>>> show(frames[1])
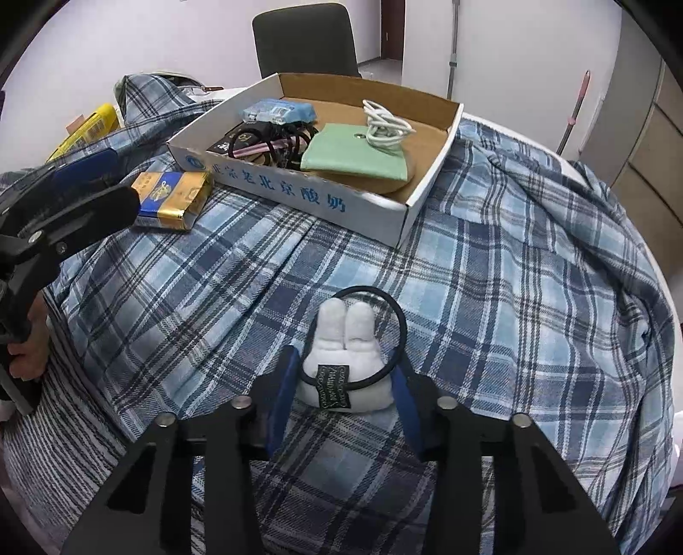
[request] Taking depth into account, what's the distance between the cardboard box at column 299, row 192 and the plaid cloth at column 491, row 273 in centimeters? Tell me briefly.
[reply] ~13.7 cm
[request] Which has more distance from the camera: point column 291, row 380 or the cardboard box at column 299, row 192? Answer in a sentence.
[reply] That would be the cardboard box at column 299, row 192.
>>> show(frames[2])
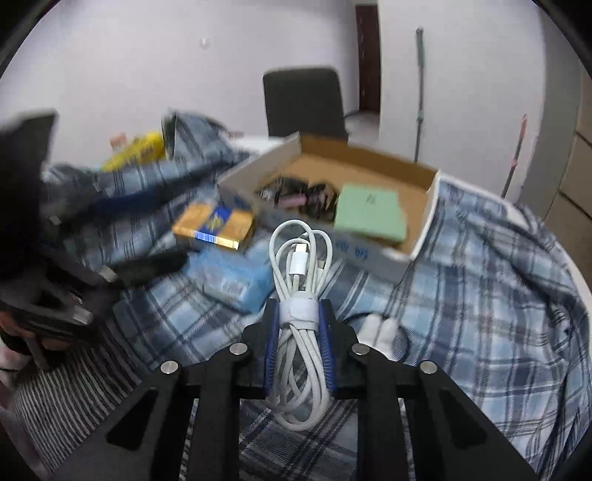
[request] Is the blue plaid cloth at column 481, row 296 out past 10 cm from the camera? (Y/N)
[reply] Y
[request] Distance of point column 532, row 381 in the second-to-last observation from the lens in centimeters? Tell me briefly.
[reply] Looks like 11.6 cm.
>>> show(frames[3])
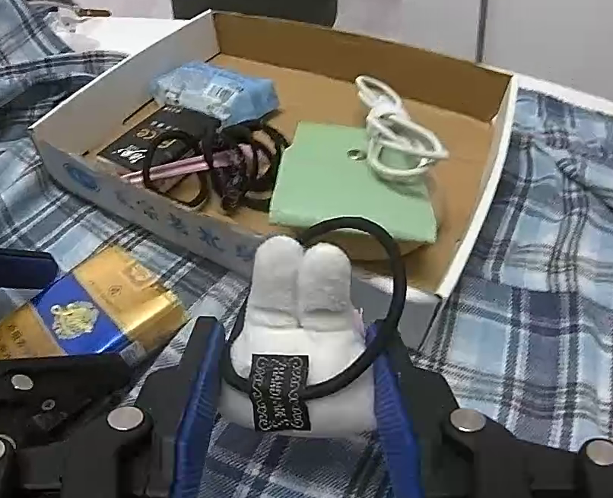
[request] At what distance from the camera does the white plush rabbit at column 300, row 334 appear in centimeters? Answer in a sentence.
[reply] That's 11.5 cm.
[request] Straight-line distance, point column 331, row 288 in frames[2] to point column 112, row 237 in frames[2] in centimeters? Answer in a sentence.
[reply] My estimate is 31.6 cm.
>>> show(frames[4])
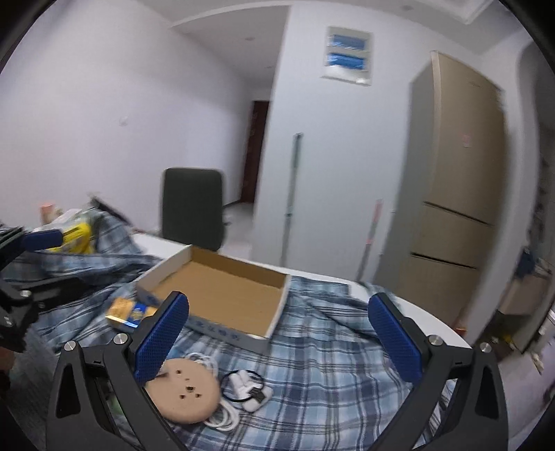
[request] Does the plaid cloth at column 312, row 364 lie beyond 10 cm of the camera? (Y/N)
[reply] Y
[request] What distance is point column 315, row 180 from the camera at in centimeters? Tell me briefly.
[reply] 138.2 cm or so.
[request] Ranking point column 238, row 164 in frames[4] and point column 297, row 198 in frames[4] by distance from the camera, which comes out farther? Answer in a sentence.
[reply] Point column 238, row 164 in frames[4] is farther.
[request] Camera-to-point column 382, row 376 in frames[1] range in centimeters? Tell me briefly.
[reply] Close to 10.7 cm.
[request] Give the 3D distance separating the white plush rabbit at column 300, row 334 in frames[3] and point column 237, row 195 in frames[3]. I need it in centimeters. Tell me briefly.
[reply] Roughly 13.7 cm.
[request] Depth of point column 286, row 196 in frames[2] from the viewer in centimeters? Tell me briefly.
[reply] Roughly 26.7 cm.
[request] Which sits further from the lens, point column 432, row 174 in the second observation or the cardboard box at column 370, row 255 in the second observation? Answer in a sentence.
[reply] That would be point column 432, row 174 in the second observation.
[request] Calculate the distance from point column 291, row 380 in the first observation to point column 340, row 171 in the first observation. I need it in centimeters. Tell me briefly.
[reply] 12.9 cm or so.
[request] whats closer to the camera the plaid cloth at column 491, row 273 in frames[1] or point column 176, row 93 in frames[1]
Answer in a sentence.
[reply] Pretty sure it's the plaid cloth at column 491, row 273 in frames[1].
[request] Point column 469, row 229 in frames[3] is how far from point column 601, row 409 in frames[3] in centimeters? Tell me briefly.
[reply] About 9.9 cm apart.
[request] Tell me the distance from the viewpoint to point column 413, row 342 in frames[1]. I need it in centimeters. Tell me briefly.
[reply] Roughly 13.5 cm.
